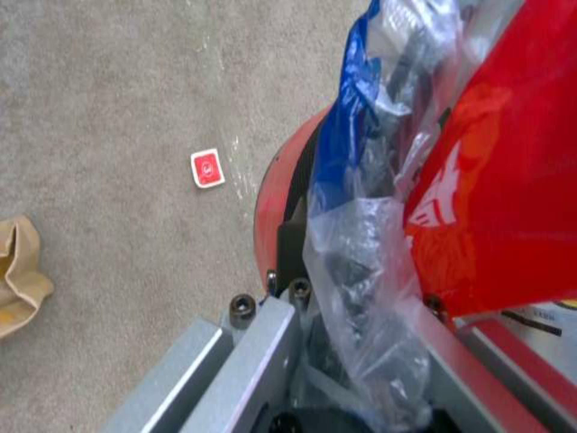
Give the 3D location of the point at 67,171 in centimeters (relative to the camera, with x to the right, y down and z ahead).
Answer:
(-31.6, -4.8, 41.9)

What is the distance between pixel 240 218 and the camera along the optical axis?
20.61 inches

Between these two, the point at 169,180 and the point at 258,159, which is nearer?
the point at 169,180

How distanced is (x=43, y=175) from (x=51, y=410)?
0.23 m

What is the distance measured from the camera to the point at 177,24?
0.53 m

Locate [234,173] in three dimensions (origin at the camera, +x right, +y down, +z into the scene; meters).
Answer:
(-0.096, -0.058, 0.527)

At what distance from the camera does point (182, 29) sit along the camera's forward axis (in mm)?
530

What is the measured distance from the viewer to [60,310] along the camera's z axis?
1.276 feet

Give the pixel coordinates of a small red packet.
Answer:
[208,169]

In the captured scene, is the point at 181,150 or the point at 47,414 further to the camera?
the point at 181,150

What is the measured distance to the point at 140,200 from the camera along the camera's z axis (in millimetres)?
452

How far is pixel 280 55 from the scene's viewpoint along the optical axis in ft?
2.04

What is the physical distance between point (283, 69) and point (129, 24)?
0.949ft

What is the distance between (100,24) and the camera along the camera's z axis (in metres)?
0.47

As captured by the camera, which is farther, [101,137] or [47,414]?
[101,137]

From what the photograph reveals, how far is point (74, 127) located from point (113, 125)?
0.05 m

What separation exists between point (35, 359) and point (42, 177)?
18.2cm

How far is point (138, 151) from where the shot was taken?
1.517 ft
